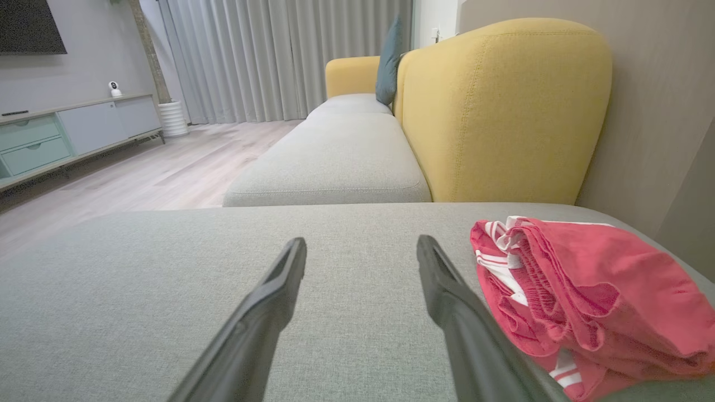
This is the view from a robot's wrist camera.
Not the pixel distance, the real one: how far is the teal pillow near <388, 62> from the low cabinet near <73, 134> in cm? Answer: 231
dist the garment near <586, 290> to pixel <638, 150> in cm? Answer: 48
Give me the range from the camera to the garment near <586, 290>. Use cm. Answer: 19
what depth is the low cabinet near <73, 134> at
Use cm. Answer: 192
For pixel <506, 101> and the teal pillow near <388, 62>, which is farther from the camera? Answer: teal pillow near <388, 62>
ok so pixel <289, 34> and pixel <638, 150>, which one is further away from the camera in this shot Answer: pixel <289, 34>
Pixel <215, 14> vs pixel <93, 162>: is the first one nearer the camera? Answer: no
